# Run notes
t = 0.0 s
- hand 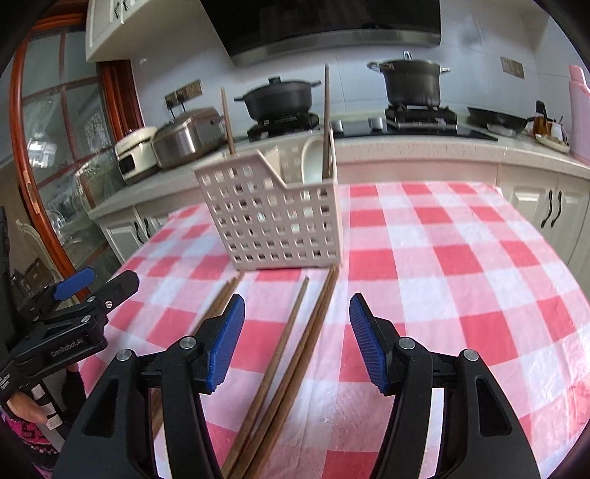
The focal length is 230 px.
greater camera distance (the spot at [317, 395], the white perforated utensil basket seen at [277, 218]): The white perforated utensil basket seen at [277, 218]
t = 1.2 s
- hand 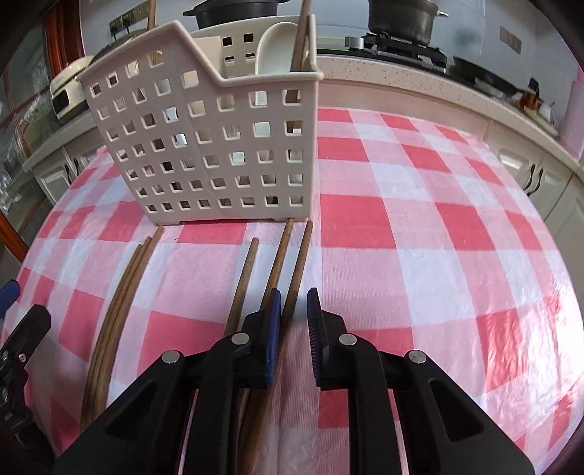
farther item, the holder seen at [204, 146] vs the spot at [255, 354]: The holder seen at [204, 146]
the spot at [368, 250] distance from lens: 154 millimetres
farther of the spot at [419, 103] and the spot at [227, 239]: The spot at [419, 103]
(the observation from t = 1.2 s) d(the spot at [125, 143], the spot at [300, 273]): 148 millimetres
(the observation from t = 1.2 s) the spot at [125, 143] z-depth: 108 millimetres
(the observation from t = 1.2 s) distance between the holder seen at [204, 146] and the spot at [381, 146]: 218 millimetres
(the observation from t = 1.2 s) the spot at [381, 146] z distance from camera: 249 millimetres
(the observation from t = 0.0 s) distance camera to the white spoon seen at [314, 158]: 261 millimetres
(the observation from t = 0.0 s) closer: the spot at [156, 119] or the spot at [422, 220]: The spot at [422, 220]
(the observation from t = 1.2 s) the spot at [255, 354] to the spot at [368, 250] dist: 111 millimetres
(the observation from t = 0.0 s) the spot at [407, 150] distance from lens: 400 millimetres
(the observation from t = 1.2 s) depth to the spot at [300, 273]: 142 millimetres
